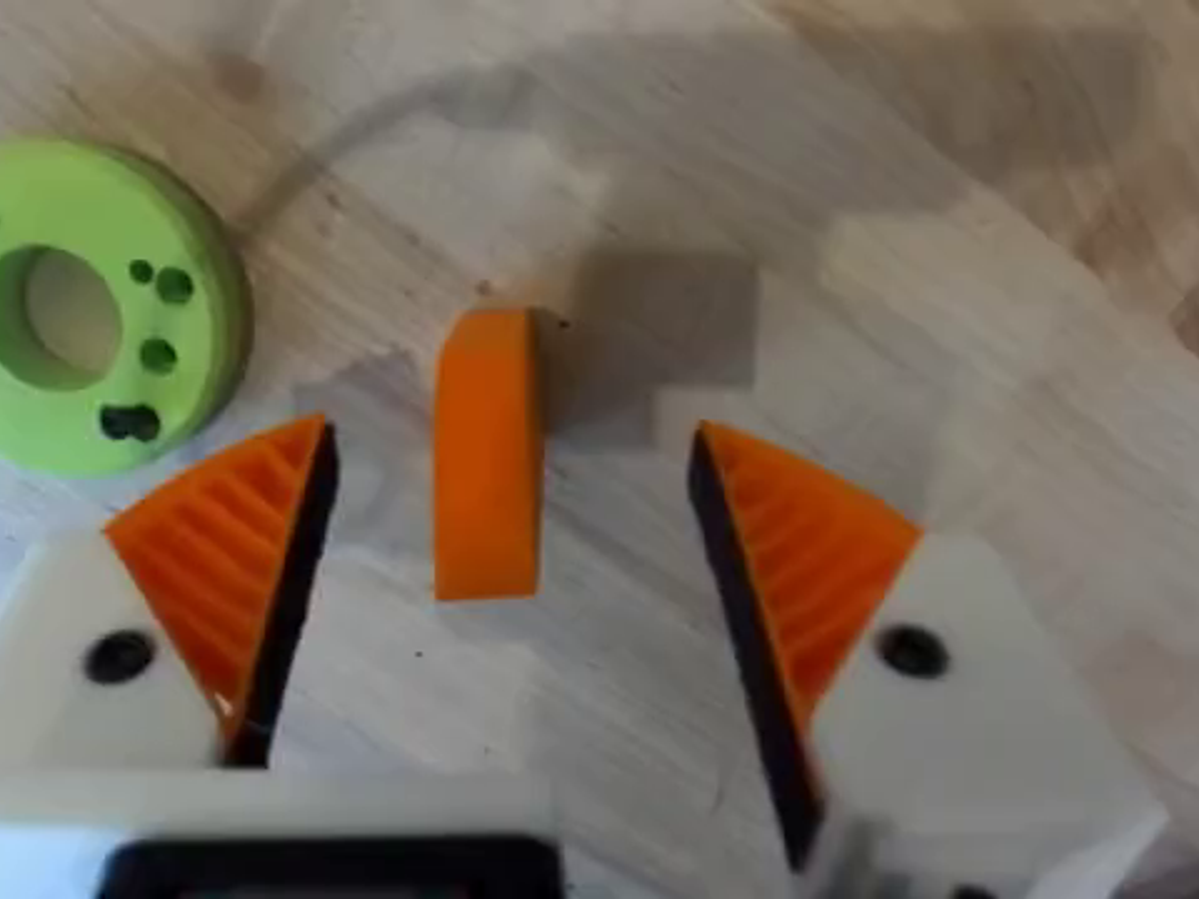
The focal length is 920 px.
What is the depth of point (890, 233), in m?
0.23
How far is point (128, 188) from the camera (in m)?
0.22
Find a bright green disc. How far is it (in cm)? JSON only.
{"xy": [26, 198], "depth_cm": 22.4}
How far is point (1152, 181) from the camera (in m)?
0.22
